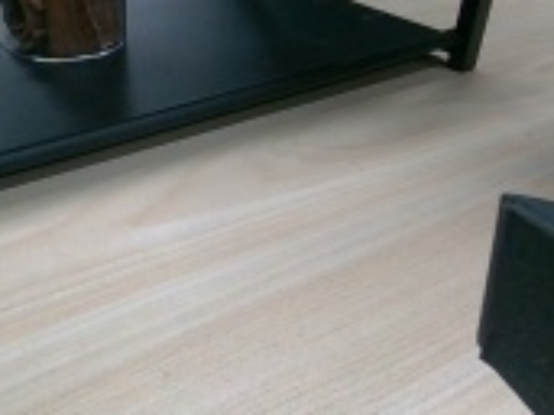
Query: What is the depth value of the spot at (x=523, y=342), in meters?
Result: Approximately 0.098 meters.
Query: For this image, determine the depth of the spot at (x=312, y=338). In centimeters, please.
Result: Its depth is about 19.5 centimeters.
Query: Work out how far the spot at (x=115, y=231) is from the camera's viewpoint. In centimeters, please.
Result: Maybe 22.7 centimeters.
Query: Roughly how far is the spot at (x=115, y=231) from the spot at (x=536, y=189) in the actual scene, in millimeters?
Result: Straight line: 153 millimeters.
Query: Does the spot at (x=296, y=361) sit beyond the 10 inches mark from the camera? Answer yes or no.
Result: no
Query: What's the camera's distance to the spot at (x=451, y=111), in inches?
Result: Looks like 13.0 inches.
